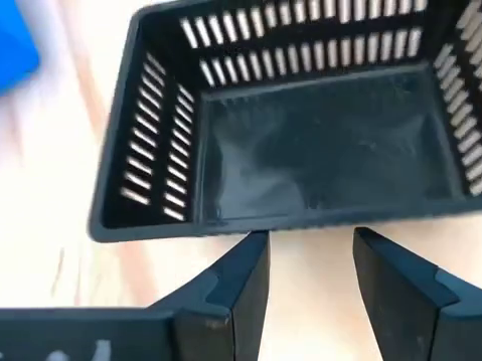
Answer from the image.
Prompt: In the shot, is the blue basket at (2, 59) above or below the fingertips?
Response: In the shot, the blue basket at (2, 59) is above the fingertips.

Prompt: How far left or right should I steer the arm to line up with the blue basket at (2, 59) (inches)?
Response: 7 in left or so.

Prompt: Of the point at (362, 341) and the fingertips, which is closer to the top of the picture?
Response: The fingertips are closer to the top edge than the point at (362, 341).

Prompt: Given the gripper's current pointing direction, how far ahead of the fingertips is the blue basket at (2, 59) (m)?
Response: I'd say 0.12 m.

